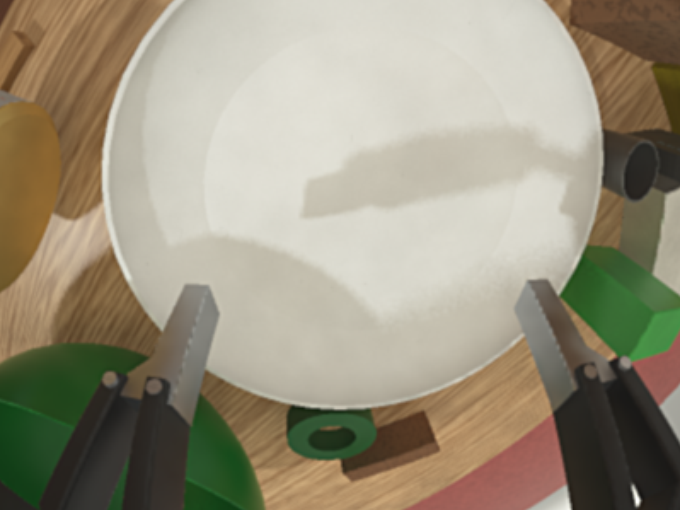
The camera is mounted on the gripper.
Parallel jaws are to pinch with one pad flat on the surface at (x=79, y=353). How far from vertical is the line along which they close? Roughly 62 deg.
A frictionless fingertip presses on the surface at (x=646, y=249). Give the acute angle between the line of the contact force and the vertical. Roughly 90 deg.
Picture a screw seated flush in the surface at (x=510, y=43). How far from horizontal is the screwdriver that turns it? Roughly 63 deg.
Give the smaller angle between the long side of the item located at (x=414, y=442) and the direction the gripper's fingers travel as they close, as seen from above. Roughly 23 deg.
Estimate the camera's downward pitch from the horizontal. Roughly 61 deg.
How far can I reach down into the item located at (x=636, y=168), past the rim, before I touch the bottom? Roughly 0.03 meters.
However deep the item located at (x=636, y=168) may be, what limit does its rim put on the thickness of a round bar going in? Roughly 0.03 meters.
